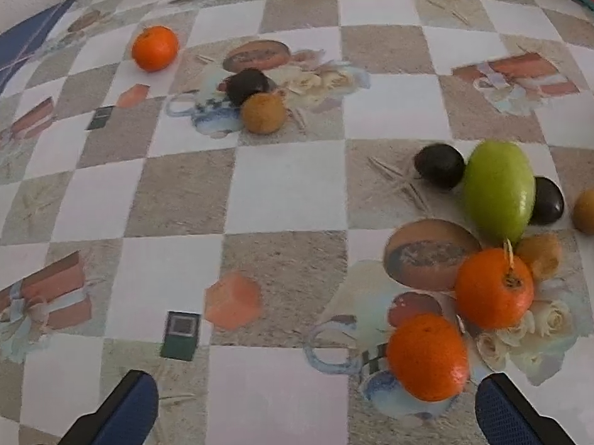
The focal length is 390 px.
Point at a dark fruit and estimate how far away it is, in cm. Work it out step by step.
Pixel: (437, 162)
Opposite edges: (423, 147), (458, 183)
Size in pixels = √((458 − 423)² + (183 − 147)²) = 50 px
Actual size ≈ 2.6 cm
Depth = focal length × actual size ÷ size in pixels = 390 × 2.6 ÷ 50 = 20.3 cm
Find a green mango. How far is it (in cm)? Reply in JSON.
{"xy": [496, 176], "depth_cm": 16.4}
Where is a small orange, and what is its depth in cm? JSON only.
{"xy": [154, 48], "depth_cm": 25.3}
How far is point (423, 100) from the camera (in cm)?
23.0
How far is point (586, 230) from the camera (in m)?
0.174
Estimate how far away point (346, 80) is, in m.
0.244
